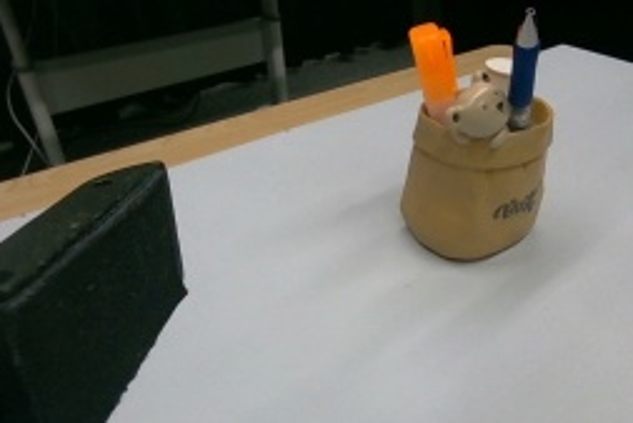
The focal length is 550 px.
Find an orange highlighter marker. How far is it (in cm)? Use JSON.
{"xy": [429, 38], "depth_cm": 27.2}
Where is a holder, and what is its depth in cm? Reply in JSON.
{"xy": [474, 191], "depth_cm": 28.9}
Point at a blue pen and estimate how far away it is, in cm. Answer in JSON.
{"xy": [529, 46], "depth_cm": 24.0}
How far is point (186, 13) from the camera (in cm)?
201.9
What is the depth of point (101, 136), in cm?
193.3
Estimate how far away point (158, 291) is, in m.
0.085
